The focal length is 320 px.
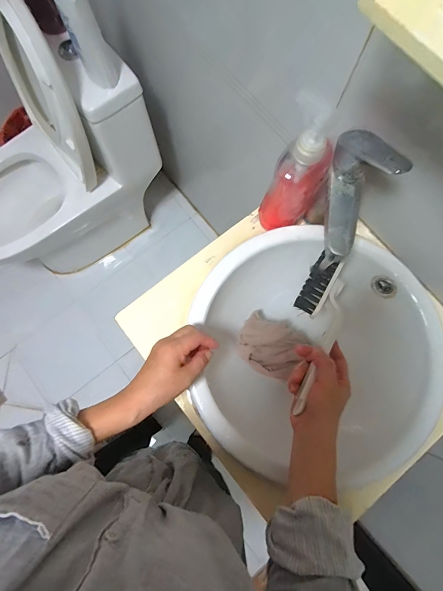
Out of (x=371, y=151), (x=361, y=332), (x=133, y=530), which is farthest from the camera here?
(x=361, y=332)

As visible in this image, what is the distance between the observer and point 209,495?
0.443 metres

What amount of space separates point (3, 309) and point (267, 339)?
1363 mm

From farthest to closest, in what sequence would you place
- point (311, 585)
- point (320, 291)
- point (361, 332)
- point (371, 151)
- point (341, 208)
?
point (361, 332)
point (320, 291)
point (341, 208)
point (371, 151)
point (311, 585)

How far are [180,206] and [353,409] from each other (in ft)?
3.788

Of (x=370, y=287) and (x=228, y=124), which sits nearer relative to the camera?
(x=370, y=287)

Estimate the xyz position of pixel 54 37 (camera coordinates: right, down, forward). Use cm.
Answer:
(-41.0, -63.1, 78.5)

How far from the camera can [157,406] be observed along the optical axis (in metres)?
0.378

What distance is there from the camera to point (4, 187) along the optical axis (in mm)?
1097

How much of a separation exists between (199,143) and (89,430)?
4.124ft

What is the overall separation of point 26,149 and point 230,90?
2.432ft

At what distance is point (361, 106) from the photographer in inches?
15.55

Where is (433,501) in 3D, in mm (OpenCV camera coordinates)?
(598, 581, 905)

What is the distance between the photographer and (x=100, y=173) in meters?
0.999

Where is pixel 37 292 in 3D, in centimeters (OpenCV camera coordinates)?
(-80.7, -1.2, 140.5)

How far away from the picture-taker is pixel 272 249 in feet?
1.660

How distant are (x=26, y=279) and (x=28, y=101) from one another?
0.728m

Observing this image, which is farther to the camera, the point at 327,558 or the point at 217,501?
the point at 217,501

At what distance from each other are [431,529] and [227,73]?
1.560m

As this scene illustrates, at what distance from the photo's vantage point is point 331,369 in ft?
1.288

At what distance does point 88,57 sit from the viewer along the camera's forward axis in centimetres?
66.0

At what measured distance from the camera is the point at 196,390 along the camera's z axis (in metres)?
0.463

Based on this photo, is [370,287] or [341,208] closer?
[341,208]
